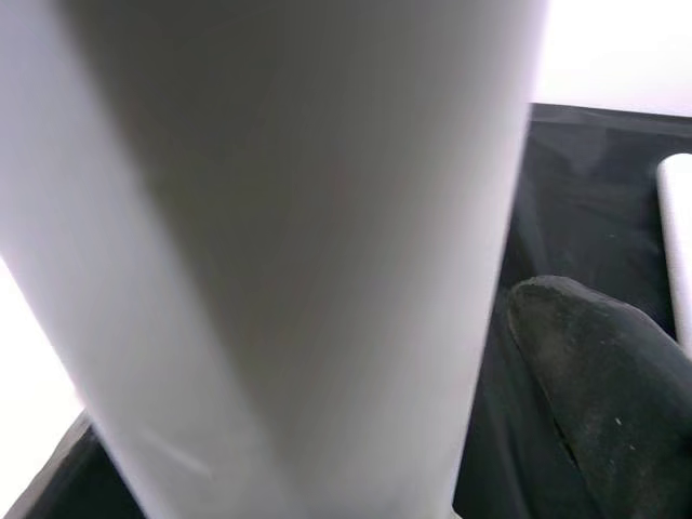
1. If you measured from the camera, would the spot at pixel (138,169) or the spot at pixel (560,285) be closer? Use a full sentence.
Between the spot at pixel (138,169) and the spot at pixel (560,285), the one more in the foreground is the spot at pixel (560,285).
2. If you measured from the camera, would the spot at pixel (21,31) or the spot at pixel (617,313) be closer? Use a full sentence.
Between the spot at pixel (21,31) and the spot at pixel (617,313), the one more in the foreground is the spot at pixel (617,313).
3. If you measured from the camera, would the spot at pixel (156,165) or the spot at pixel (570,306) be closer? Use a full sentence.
Between the spot at pixel (156,165) and the spot at pixel (570,306), the one more in the foreground is the spot at pixel (570,306).
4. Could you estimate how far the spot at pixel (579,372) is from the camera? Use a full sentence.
The depth of the spot at pixel (579,372) is 72 mm.
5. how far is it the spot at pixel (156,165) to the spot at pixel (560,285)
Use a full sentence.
A string stretched from the spot at pixel (156,165) to the spot at pixel (560,285) would measure 127 mm.
